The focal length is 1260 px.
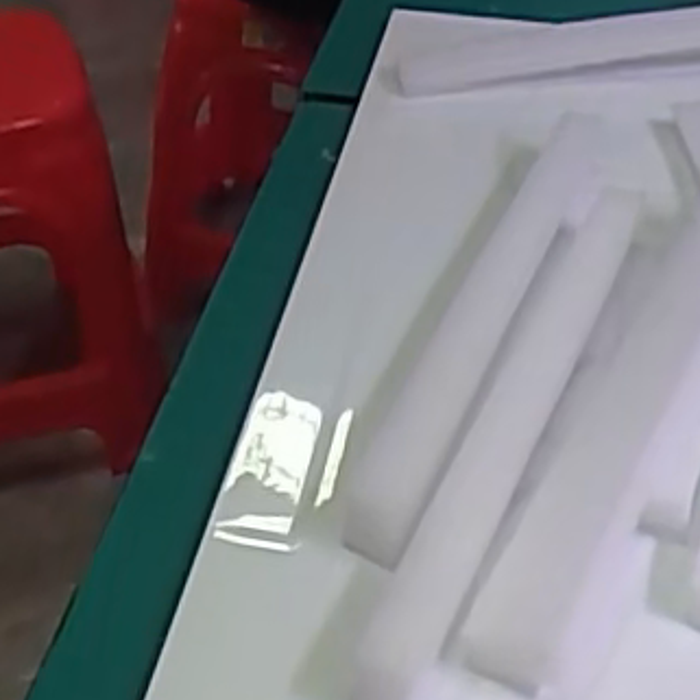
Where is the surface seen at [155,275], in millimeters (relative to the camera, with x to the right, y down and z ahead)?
(-259, -99, 1664)

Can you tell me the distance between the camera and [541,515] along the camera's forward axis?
0.453 m

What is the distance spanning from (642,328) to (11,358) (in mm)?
1508

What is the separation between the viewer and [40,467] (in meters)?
1.565

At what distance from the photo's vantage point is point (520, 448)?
48.8 cm

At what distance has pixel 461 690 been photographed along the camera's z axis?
1.337ft

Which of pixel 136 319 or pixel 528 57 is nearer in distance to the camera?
pixel 528 57

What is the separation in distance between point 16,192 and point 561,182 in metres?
0.884

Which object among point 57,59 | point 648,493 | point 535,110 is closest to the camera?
point 648,493

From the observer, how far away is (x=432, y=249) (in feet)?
1.934

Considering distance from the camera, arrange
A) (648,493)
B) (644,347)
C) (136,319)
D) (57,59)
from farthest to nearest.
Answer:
(136,319)
(57,59)
(644,347)
(648,493)

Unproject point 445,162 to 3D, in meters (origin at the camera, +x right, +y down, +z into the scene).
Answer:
(0.049, -0.097, 0.651)

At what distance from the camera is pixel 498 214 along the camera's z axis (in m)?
0.600

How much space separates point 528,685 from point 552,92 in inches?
16.44

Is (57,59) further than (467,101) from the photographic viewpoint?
Yes

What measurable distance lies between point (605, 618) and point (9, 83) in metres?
1.141

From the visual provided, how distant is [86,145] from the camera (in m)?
1.452

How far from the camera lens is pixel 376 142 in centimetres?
67.7

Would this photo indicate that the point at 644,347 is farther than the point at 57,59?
No

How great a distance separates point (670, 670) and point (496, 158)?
30.8cm

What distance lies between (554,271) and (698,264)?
0.063 metres

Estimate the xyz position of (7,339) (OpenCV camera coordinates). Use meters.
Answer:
(-0.525, -0.016, 1.901)

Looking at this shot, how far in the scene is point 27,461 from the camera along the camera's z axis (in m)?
1.557
